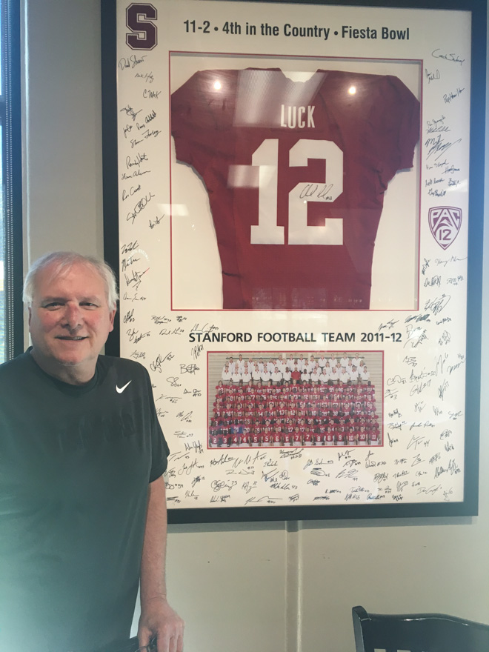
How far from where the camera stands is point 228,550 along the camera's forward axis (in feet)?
4.83

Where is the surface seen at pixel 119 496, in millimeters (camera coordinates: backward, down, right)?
(-1098, 395, -290)

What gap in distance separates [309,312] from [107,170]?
29.0 inches

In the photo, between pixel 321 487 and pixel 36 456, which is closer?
pixel 36 456

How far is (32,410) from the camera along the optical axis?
3.44ft

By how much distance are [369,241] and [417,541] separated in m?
0.98

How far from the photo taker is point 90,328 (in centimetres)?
109

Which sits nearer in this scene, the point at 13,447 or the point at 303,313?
the point at 13,447

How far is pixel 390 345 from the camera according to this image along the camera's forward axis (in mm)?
1485

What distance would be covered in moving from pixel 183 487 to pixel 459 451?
0.89m

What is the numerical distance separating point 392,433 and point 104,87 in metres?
1.36

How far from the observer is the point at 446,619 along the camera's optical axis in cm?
108

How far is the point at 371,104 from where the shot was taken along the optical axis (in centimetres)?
145

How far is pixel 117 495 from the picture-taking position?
1095 millimetres

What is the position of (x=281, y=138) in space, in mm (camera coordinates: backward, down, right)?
(-1427, -565, 113)

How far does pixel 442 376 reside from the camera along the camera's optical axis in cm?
151

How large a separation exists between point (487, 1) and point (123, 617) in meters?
2.04

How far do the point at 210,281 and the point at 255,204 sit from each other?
272 millimetres

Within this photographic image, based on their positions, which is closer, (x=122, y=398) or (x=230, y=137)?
(x=122, y=398)

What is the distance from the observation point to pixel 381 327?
148 cm

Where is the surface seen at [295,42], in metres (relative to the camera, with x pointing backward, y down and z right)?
(-1.41, -0.85, 0.15)
